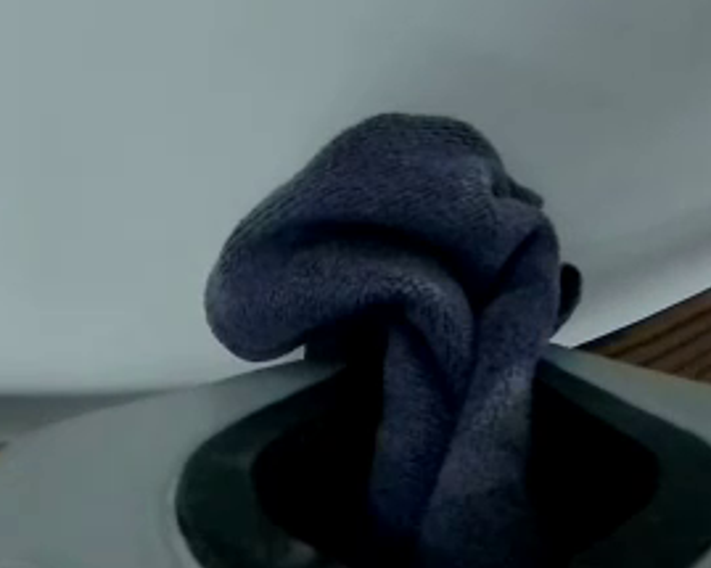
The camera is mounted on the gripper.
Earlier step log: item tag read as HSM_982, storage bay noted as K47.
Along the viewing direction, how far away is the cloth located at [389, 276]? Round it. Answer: It's roughly 9 cm from the lens.
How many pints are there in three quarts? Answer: Six pints
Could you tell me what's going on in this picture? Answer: A dark bluish-grey cloth is bunched up above a dark opening in a pale grey surface, with a plain pale backdrop behind it and a bit of brown at the right edge.
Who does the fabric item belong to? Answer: The photo can't tell me that.
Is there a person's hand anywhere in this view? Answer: No, there is no hand in view.
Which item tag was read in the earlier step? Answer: HSM_982
